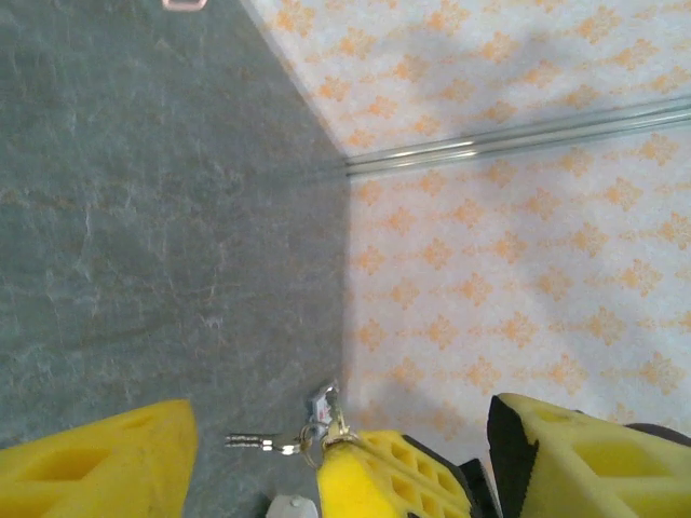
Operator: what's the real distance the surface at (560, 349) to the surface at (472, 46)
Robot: 46.9 centimetres
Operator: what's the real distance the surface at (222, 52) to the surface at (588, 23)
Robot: 47.2 centimetres
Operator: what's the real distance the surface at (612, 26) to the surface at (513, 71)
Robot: 12.9 centimetres
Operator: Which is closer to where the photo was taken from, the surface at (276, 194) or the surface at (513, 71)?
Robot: The surface at (276, 194)
